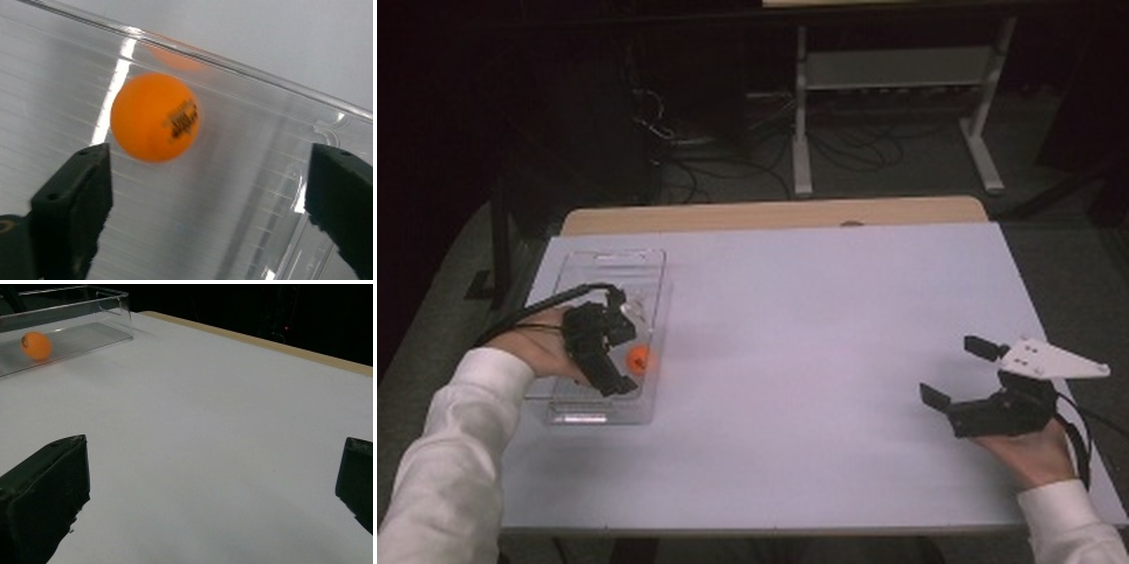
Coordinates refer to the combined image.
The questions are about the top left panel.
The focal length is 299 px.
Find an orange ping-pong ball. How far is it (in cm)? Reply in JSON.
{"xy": [155, 117], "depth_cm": 12.4}
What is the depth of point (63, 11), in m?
0.165
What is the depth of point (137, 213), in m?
0.174
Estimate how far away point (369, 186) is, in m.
0.073
